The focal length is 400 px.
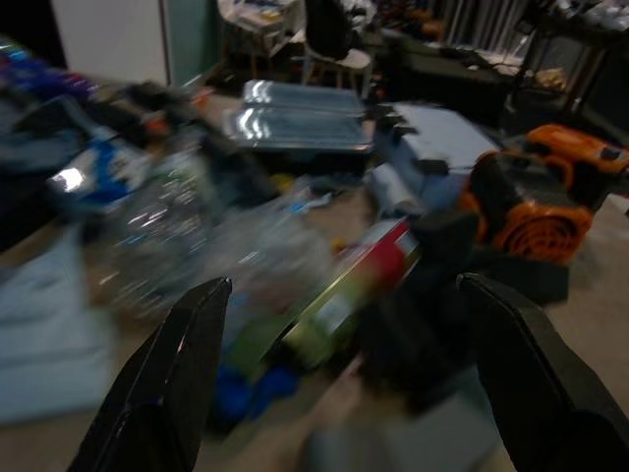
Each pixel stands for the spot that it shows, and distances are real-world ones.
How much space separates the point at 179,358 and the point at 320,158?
347 mm

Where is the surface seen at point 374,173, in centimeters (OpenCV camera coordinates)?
(6.1, -5.5, 40.5)

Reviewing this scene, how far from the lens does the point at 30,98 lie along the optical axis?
1.322 feet

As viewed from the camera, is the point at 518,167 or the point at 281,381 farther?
the point at 518,167

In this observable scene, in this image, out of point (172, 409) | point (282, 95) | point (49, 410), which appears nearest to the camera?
point (172, 409)

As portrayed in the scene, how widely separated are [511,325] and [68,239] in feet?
0.764

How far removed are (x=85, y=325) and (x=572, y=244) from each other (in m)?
0.311

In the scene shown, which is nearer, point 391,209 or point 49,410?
point 49,410

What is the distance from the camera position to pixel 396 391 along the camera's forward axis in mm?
222

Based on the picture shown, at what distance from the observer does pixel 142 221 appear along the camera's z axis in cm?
22.7

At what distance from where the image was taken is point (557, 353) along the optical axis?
73 millimetres

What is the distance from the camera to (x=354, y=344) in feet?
0.782

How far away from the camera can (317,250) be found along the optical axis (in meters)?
0.219

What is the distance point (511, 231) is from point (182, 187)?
219 mm

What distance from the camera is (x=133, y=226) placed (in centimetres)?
22.6

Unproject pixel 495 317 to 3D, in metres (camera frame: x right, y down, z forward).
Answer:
(0.040, 0.020, 0.087)

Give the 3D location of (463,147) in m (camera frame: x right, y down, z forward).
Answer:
(0.154, -0.082, 0.414)

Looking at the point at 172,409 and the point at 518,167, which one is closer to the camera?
the point at 172,409

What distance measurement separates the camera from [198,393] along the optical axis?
80 millimetres

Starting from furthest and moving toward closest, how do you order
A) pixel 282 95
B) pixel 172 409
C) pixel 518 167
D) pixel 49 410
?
1. pixel 282 95
2. pixel 518 167
3. pixel 49 410
4. pixel 172 409

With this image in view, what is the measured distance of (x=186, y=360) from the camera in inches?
2.98

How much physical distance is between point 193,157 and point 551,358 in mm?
240

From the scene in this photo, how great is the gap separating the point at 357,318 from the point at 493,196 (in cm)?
15.5
